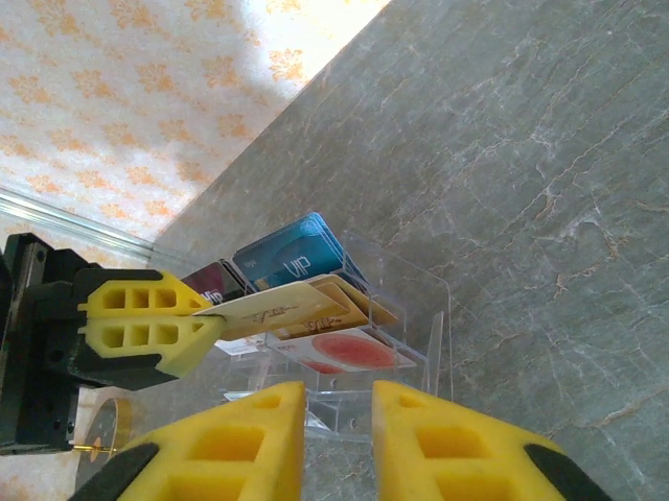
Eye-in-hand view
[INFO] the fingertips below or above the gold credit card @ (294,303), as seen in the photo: below
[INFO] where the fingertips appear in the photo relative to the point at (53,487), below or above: above
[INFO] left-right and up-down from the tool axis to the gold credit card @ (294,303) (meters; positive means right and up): -0.024, -0.049
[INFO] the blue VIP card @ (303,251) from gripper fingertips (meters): 0.150
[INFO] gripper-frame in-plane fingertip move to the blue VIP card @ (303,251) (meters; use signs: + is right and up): -0.021, -0.034
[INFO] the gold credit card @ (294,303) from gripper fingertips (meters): 0.125
